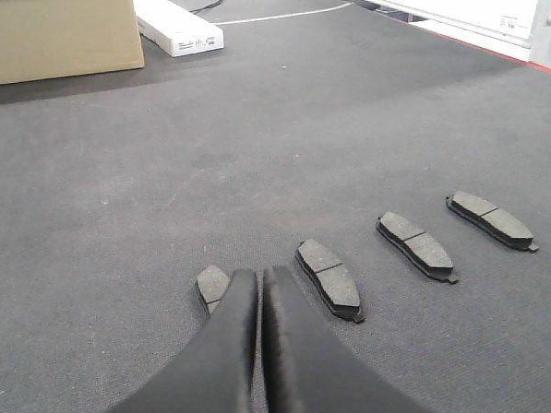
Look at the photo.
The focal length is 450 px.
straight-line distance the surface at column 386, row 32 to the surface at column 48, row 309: 1103 mm
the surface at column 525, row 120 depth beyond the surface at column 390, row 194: 168 mm
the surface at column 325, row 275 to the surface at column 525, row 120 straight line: 511 mm
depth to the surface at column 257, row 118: 784 mm
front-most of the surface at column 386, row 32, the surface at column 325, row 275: The surface at column 325, row 275
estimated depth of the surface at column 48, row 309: 433 mm
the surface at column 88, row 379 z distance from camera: 373 mm
